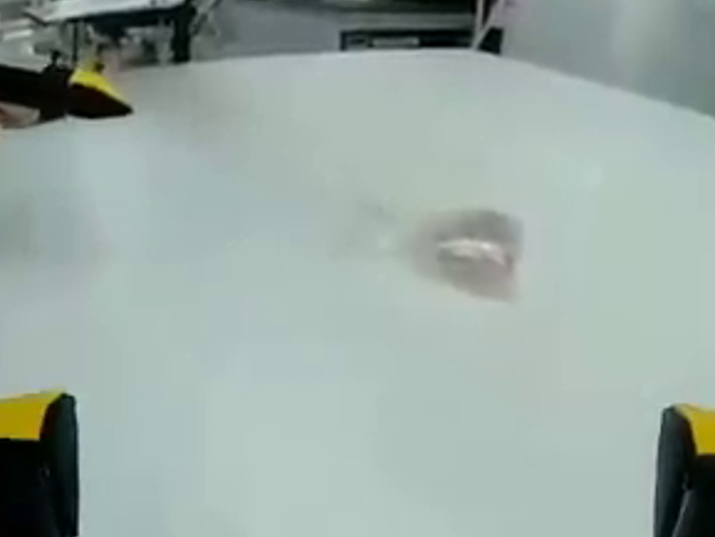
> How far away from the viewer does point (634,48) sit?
About 2214 mm.
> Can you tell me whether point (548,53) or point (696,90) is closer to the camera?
Point (696,90).
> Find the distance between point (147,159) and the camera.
About 467 mm.
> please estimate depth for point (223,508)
About 175 mm.
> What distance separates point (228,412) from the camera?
About 217 mm.
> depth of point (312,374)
About 243 mm.
